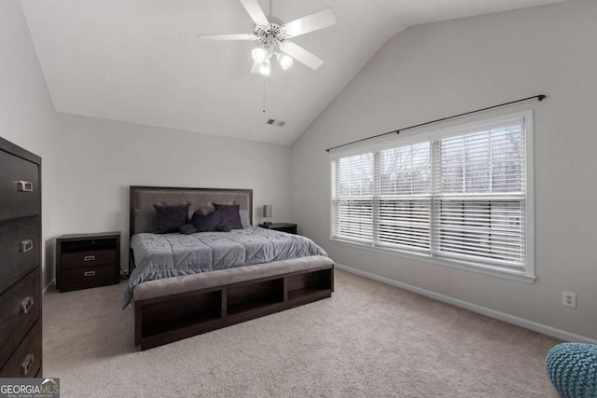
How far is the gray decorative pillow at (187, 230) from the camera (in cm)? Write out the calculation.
Edges: (179, 228), (196, 230)
Physical size: about 25.0 cm
Size in the image = sqrt((196 - 179)^2 + (230 - 228)^2) = 17 px
Focal length: about 260 px
Distance = focal length * physical size / size in the image = 260 * 25.0 / 17 = 382.4 cm
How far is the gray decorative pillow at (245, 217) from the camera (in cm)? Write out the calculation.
Edges: (242, 209), (246, 228)
Physical size: about 34.7 cm
Size in the image = sqrt((246 - 242)^2 + (228 - 209)^2) = 19 px
Distance = focal length * physical size / size in the image = 260 * 34.7 / 19 = 474.8 cm
